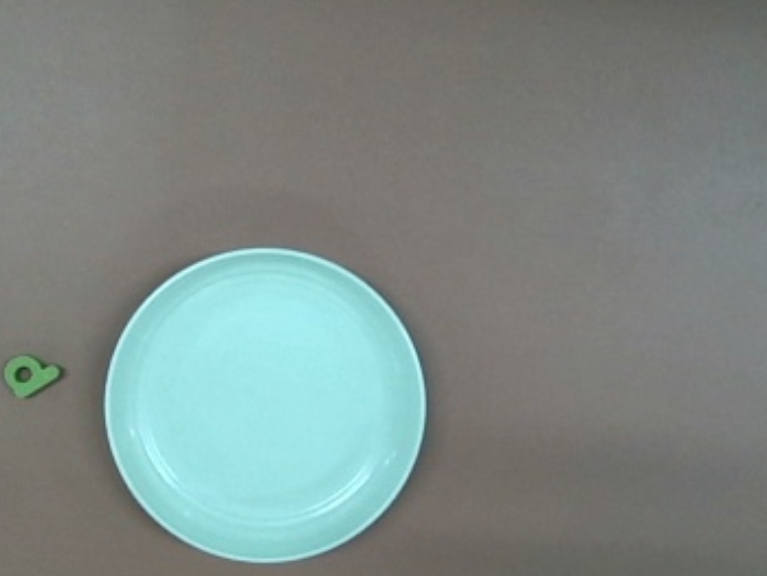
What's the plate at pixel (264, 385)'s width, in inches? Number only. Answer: 7.9
